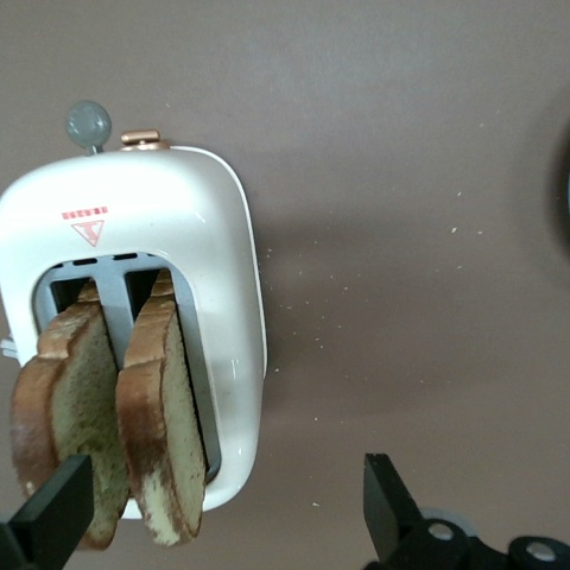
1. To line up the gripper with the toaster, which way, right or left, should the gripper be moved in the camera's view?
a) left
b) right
a)
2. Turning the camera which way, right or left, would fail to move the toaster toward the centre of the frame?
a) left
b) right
b)
